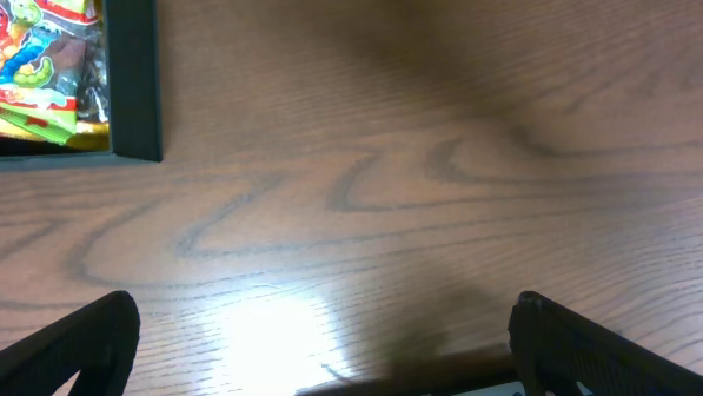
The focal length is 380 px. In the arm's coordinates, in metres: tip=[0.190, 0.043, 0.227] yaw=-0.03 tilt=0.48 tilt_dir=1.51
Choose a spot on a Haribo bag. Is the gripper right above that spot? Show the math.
Haribo bag: at (24, 19)
Spot straight below the gripper: (318, 237)
Offset right in the picture ≈ -0.195 m
Offset up in the picture ≈ 0.147 m
Picture right, in the arm's axes = (cos(yaw), sin(yaw)) = (cos(-0.03), sin(-0.03)) = (1.000, -0.030)
Picture up, in the arm's axes = (-sin(yaw), cos(yaw)) = (0.030, 1.000)
Move = offset right × picture right + offset up × picture up = -0.195 × (1.000, -0.030) + 0.147 × (0.030, 1.000) = (-0.191, 0.153) m
Target = tip + move = (0.190, 0.043) + (-0.191, 0.153) = (-0.001, 0.196) m
Length of the move = √((-0.191)² + 0.153²) = 0.245 m
Lined up (within 0.02 m)? 0.245 ≥ 0.02, so no
